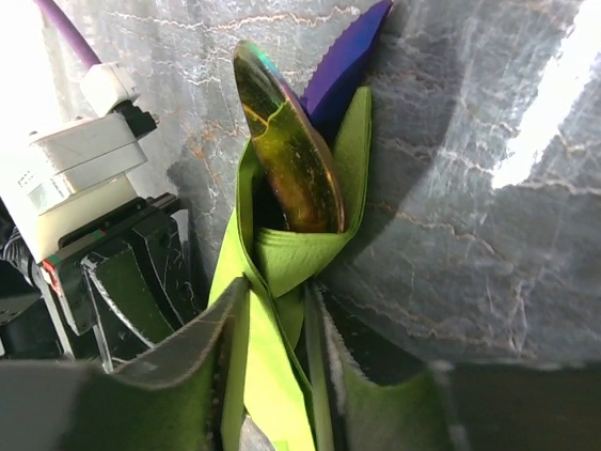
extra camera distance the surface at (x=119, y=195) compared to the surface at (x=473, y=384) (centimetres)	17.3
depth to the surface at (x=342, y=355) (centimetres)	8.1
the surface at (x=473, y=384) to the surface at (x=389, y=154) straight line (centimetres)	8.0
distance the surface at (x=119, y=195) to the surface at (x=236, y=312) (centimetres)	12.8
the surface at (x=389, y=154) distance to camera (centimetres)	10.7
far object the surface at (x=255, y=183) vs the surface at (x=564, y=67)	surface at (x=255, y=183)
